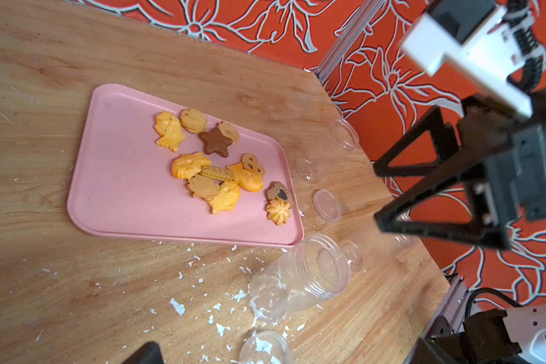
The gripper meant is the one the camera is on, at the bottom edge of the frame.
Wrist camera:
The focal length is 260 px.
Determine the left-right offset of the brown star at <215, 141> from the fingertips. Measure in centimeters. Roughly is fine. That's 11 centimeters left.
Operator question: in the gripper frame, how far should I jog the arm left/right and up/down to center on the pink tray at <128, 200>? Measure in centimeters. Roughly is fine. Move 19 centimeters left and 4 centimeters down.
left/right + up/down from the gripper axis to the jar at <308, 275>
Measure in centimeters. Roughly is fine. Go 2 centimeters right and 8 centimeters down.
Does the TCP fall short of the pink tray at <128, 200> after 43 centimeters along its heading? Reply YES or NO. NO
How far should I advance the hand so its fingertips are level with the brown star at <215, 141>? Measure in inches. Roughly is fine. 14 inches along the approach axis.
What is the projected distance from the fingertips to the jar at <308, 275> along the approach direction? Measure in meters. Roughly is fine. The jar at <308, 275> is 0.14 meters ahead.
